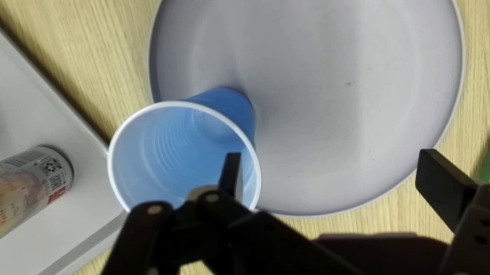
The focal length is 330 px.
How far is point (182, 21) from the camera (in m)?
0.278
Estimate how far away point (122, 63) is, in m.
0.300
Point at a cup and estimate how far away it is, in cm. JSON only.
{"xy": [175, 139], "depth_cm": 26.6}
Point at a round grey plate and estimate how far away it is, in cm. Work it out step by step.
Location: (334, 43)
Edges: (152, 93), (459, 93)
Size in the image = 459 - 152 = 307 px
Physical size ≈ 26.3 cm
Distance = focal length · physical size / size in the image = 330 · 26.3 / 307 = 28.3 cm
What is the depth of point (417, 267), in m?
0.082
